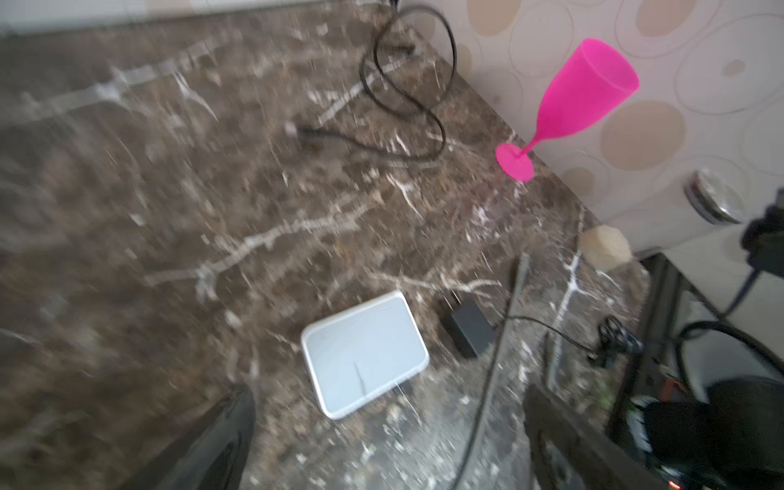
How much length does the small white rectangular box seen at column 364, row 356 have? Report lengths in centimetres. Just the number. 10.4
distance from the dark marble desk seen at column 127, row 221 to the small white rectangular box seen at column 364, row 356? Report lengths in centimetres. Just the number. 23.9
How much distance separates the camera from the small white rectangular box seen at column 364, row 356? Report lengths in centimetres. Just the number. 24.0
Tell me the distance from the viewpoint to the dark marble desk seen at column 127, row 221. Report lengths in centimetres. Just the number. 24.3
